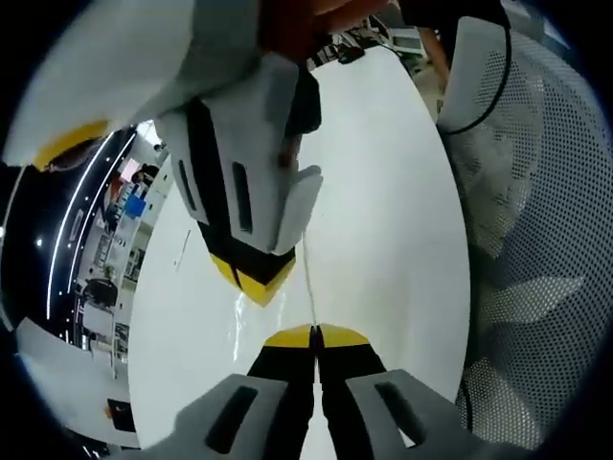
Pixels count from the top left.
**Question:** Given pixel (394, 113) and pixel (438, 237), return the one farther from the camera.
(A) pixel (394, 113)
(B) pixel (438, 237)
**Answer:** (A) pixel (394, 113)

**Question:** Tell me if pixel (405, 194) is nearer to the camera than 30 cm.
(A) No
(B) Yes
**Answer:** (B) Yes

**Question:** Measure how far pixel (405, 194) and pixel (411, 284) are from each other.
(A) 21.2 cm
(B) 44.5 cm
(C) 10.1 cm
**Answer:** (C) 10.1 cm

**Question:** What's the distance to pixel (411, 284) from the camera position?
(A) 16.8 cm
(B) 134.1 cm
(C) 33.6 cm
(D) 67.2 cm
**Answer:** (A) 16.8 cm

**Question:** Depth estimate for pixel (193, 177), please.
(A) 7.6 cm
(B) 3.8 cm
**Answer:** (A) 7.6 cm

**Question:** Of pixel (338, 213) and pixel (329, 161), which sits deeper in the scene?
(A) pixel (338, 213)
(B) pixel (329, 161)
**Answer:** (B) pixel (329, 161)

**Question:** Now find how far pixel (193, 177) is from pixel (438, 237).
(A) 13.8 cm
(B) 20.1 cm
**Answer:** (B) 20.1 cm

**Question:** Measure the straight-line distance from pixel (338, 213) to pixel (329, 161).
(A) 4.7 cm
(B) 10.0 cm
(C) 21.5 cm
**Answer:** (B) 10.0 cm

